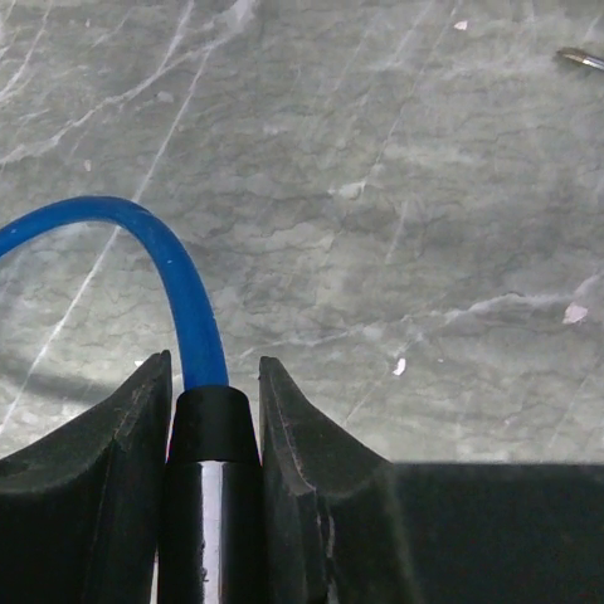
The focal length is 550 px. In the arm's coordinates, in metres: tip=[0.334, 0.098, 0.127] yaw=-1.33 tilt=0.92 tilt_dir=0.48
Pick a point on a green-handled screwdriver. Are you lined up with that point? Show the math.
Green-handled screwdriver: pixel (571, 53)
Where the gripper would land if it went straight down: (214, 367)
Offset right in the picture ≈ 0.118 m
Offset up in the picture ≈ 0.122 m
Picture right, in the arm's axes = (cos(yaw), sin(yaw)) = (cos(-1.33), sin(-1.33)) = (0.238, -0.971)
Picture up, in the arm's axes = (-sin(yaw), cos(yaw)) = (0.971, 0.238)
Move = offset right × picture right + offset up × picture up = 0.118 × (0.238, -0.971) + 0.122 × (0.971, 0.238) = (0.147, -0.086) m
Goal = tip + move = (0.334, 0.098) + (0.147, -0.086) = (0.481, 0.012) m
Distance to move = √(0.147² + (-0.086)²) = 0.170 m
Lined up (within 0.02 m)? 0.170 ≥ 0.02, so no
